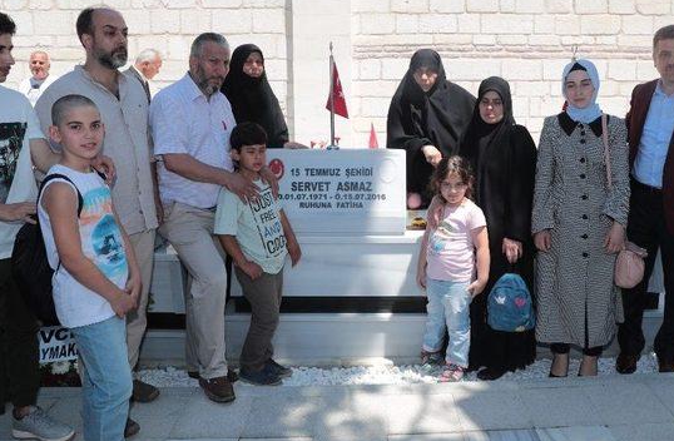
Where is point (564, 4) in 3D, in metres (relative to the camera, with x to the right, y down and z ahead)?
(3.01, -2.86, 8.90)

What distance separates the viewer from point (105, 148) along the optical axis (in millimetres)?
3421

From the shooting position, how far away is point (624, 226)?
12.2 ft

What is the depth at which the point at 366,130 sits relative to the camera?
30.0 feet

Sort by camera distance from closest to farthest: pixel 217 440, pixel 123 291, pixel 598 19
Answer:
pixel 123 291
pixel 217 440
pixel 598 19

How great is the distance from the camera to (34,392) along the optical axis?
3.53 m

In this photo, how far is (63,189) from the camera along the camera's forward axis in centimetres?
263

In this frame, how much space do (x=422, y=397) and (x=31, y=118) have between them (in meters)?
2.45

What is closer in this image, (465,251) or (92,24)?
(92,24)

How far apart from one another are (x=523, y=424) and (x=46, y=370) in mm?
2764

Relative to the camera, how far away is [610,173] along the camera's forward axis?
3696 mm

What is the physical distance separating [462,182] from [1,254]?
7.93 ft

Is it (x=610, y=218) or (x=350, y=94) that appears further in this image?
(x=350, y=94)

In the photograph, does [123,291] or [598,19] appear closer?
[123,291]

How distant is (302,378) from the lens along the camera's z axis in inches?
170

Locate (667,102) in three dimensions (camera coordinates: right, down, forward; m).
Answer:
(1.88, -0.67, 3.82)

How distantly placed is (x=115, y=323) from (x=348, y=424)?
52.4 inches

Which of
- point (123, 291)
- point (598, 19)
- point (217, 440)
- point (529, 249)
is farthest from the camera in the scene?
point (598, 19)

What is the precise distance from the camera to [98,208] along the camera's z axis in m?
2.79

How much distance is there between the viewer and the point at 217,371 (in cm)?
384

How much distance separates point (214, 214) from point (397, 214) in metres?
1.20

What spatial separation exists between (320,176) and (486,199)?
1055mm

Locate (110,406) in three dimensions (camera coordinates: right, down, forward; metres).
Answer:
(-0.94, 0.77, 2.88)
